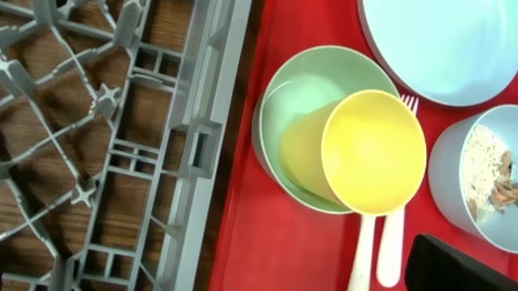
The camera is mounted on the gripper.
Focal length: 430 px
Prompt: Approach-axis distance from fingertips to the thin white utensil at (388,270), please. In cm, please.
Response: Roughly 18.0 centimetres.

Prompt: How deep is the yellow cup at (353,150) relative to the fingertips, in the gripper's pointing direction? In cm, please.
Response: 20.3 centimetres ahead.

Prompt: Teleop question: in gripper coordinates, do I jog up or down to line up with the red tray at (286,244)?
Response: In the gripper frame, pointing straight at the red tray at (286,244) requires the gripper to move down.

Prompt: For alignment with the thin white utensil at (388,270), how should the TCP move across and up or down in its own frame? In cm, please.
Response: It's 15.1 centimetres to the right and 20.0 centimetres down.

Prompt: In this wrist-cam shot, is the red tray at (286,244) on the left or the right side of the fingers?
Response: I'd say right.

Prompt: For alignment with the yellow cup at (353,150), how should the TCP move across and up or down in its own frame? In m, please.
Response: The alignment correction needed for the yellow cup at (353,150) in the gripper frame is 0.113 metres to the right and 0.099 metres down.

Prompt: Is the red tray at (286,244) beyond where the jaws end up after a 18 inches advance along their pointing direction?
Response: No

